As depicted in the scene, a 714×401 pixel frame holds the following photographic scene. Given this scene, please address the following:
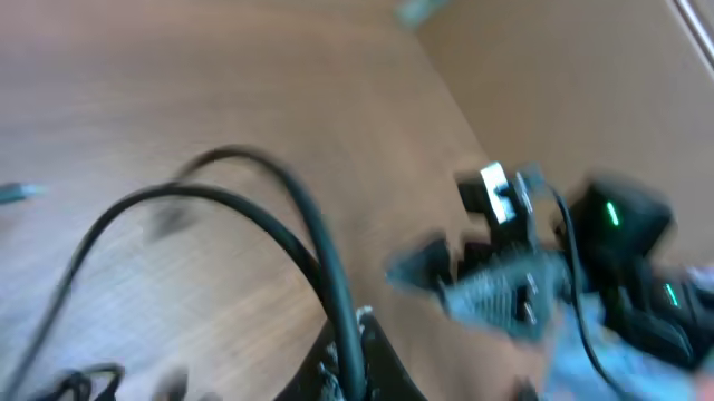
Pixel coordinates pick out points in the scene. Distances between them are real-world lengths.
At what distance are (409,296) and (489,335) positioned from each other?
7.56 inches

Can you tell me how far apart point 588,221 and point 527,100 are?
601mm

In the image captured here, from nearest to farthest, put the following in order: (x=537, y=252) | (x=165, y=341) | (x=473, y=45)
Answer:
(x=537, y=252) < (x=165, y=341) < (x=473, y=45)

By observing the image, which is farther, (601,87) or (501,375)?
(601,87)

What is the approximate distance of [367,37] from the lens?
29.12 inches

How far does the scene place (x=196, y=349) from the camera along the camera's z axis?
0.990ft

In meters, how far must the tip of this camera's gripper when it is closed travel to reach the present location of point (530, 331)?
0.21

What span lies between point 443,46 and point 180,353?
0.86 meters

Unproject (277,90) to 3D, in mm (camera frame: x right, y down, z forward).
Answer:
(-111, -152, 495)

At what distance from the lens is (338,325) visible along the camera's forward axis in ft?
0.26

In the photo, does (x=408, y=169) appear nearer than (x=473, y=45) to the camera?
Yes

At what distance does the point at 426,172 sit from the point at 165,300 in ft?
1.61

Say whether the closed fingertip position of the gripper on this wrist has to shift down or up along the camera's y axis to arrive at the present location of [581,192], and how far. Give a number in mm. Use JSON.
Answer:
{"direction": "up", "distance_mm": 42}

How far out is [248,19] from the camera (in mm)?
515

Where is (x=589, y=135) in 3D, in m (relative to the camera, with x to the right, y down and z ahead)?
(0.504, -0.144, 0.783)

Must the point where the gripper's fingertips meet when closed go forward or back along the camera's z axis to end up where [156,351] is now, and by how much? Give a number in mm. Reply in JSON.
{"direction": "forward", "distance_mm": 187}

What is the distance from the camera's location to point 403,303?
49.1 centimetres

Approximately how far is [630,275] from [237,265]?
1.168ft

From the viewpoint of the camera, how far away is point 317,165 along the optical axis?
48.8 centimetres

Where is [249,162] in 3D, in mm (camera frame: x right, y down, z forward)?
(-125, -45, 415)

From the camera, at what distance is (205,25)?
0.46 meters

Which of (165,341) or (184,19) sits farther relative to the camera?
(184,19)

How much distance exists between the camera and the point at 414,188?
24.62 inches

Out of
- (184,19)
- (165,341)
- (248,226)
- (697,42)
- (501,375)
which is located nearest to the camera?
(165,341)

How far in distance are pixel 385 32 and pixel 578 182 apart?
0.55 metres

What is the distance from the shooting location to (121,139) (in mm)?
330

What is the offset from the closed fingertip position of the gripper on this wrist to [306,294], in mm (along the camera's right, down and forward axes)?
(-55, 68, 299)
